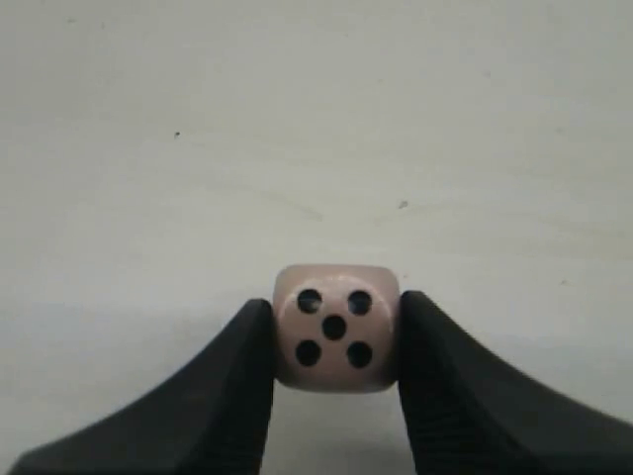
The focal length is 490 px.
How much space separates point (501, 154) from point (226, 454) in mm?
177

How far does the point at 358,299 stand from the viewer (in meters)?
0.11

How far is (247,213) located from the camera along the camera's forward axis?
0.620ft

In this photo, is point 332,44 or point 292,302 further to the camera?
point 332,44

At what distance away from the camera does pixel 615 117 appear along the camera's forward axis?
8.17 inches

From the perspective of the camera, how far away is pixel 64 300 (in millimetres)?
177

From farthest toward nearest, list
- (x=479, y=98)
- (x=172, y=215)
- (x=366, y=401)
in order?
(x=479, y=98), (x=172, y=215), (x=366, y=401)

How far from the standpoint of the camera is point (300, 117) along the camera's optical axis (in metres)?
0.20

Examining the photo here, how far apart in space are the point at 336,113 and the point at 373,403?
0.14 meters

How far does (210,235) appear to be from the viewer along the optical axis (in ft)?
0.61

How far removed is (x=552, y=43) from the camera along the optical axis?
21.8 centimetres

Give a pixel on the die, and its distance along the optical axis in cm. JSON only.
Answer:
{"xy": [336, 328], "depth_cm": 10.5}

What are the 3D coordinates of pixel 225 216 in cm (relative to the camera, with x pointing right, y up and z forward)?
(-3.5, 0.1, 18.8)

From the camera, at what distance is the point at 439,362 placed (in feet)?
0.27

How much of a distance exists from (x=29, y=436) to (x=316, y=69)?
173 mm

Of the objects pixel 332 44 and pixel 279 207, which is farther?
pixel 332 44

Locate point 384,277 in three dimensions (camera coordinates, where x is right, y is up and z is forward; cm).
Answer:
(1.6, -1.4, 11.1)

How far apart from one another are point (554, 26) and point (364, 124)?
10.1cm
